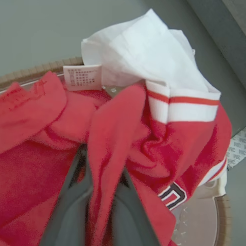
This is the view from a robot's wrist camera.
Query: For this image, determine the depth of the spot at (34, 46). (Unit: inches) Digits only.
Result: 14.4
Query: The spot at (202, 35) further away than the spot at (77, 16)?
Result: Yes.
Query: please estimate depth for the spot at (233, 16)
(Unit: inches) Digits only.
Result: 14.6
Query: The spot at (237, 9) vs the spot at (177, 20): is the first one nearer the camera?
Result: Yes.
